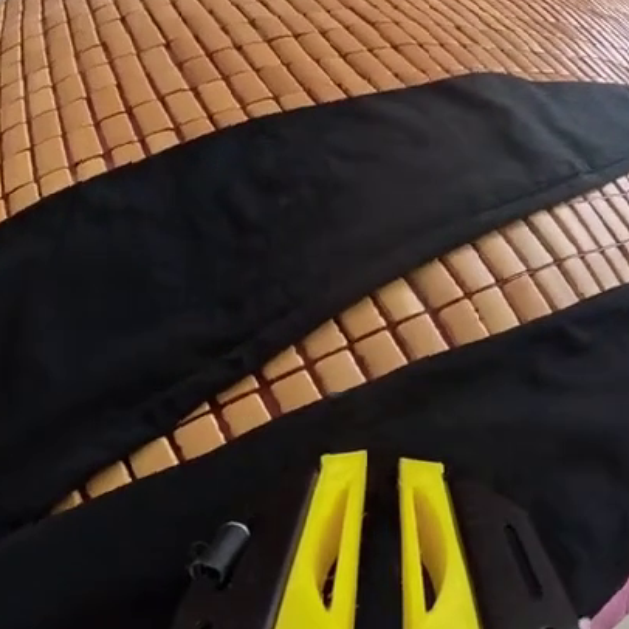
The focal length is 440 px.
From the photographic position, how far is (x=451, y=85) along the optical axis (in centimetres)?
28.4

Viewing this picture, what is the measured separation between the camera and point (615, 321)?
0.672 ft

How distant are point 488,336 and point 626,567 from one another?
0.132 m

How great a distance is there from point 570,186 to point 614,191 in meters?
0.049

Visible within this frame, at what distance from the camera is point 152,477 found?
0.508 feet

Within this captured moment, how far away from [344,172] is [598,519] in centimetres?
21.2

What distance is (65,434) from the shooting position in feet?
0.539

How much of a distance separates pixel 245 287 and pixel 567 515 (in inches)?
6.84

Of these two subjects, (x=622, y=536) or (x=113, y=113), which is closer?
(x=622, y=536)

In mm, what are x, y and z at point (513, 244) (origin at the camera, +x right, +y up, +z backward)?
(105, 43, -225)

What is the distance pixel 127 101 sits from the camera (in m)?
0.265

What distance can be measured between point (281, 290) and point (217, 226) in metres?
0.047

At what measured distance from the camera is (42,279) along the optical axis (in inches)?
7.75

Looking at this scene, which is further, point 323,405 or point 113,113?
point 113,113

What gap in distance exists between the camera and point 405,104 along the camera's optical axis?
0.268m

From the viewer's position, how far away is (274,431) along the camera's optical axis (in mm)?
165

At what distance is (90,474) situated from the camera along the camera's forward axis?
158mm

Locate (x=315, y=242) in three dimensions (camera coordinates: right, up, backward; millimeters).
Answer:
(0, 34, -209)

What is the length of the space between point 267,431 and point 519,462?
0.106 meters

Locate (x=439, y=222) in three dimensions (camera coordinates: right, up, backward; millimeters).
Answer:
(61, 49, -220)
